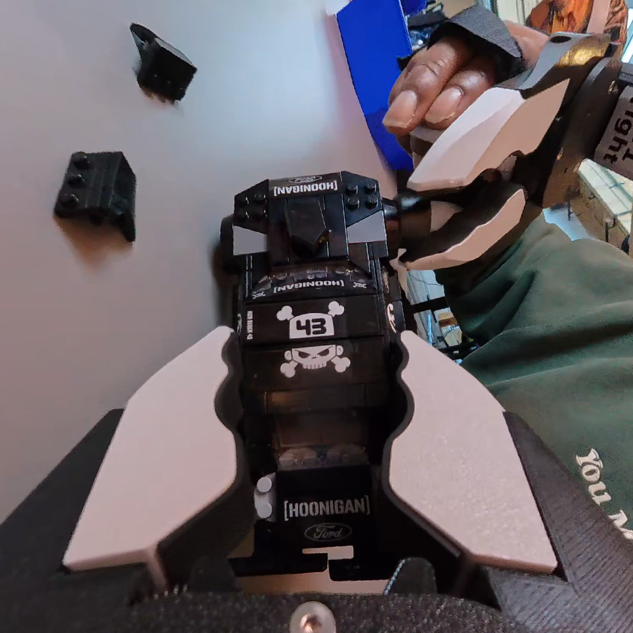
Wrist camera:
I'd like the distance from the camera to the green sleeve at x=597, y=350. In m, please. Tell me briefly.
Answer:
Its depth is about 0.357 m.
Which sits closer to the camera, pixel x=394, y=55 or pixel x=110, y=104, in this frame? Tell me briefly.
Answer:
The closer one is pixel x=110, y=104.
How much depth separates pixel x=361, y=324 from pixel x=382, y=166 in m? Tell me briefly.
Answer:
Pixel x=382, y=166 sits 0.622 m further back.
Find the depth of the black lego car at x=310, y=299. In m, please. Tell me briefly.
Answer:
Maybe 0.136 m.
